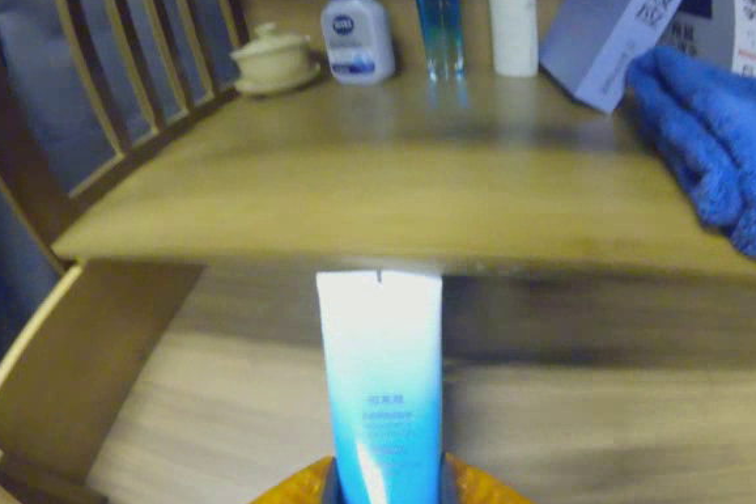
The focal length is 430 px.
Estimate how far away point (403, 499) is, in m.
0.117
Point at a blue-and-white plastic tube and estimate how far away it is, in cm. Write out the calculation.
Location: (381, 405)
Edge pixels: (331, 423), (441, 423)
Size in the image = 441 - 331 = 110 px
Real size: about 3.4 cm
Depth = focal length * real size / size in the image = 430 * 3.4 / 110 = 13.3 cm
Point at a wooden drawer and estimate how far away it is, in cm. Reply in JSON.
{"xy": [461, 431], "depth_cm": 22.7}
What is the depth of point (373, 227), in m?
0.182
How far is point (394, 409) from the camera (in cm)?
12.4
